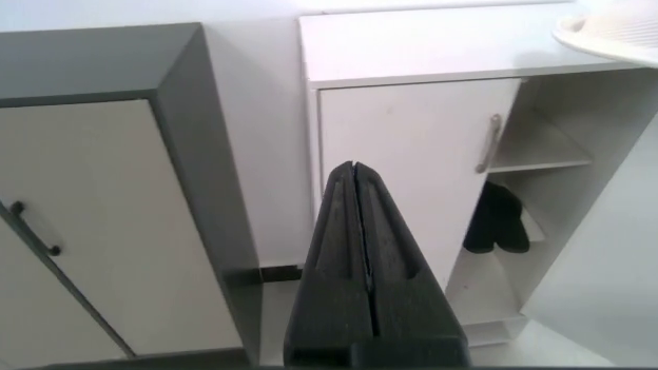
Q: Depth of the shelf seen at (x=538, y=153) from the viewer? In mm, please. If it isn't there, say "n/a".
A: 629 millimetres
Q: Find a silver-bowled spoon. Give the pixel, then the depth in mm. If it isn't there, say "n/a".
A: n/a
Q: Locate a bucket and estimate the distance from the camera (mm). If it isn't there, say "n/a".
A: n/a
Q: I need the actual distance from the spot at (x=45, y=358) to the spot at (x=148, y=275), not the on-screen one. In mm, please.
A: 399 millimetres
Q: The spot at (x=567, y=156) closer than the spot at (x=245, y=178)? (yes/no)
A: Yes
